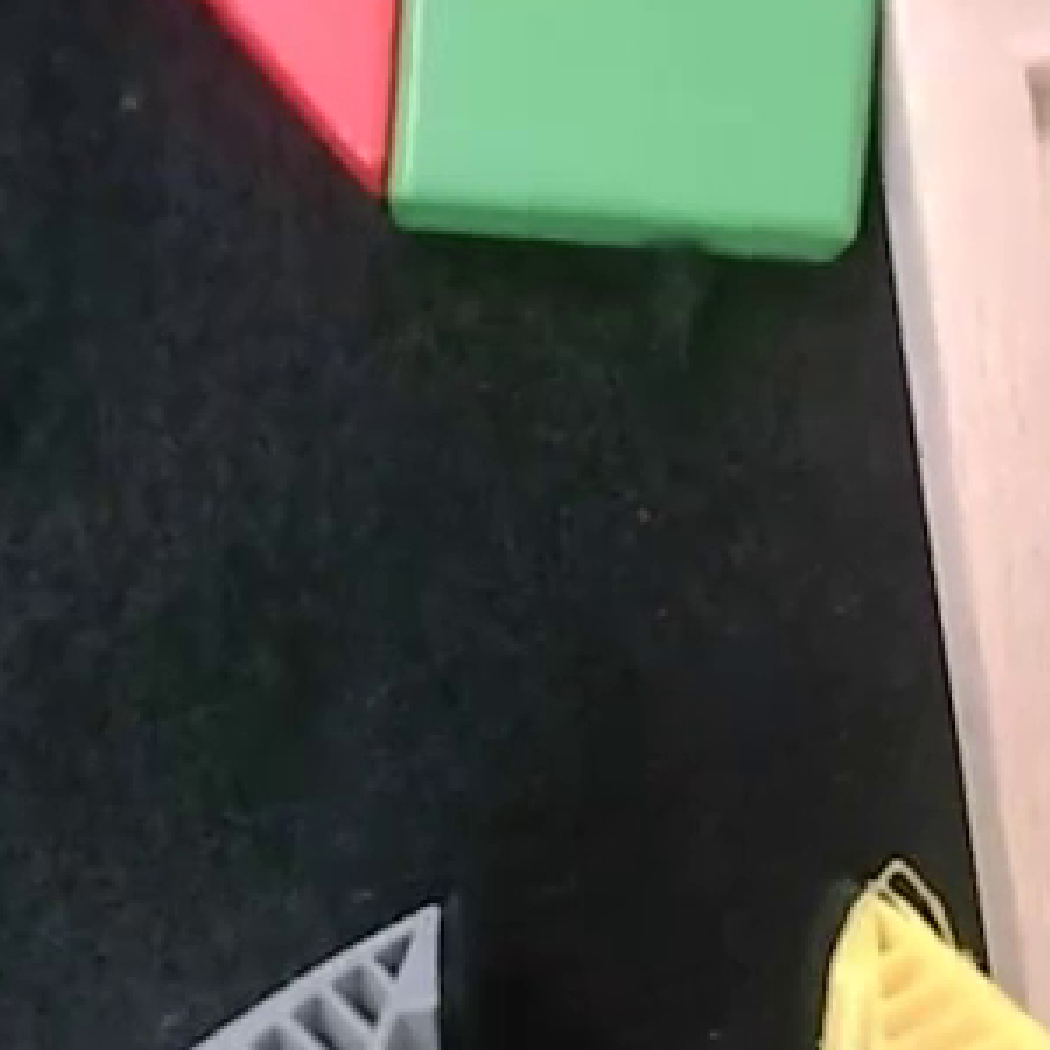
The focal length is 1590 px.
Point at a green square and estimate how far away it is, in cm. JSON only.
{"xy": [628, 71], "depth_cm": 11.6}
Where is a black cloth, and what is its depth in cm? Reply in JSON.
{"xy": [61, 572], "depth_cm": 12.4}
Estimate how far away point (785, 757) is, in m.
0.128
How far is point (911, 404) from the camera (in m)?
0.126
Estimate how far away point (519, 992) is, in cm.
12.8
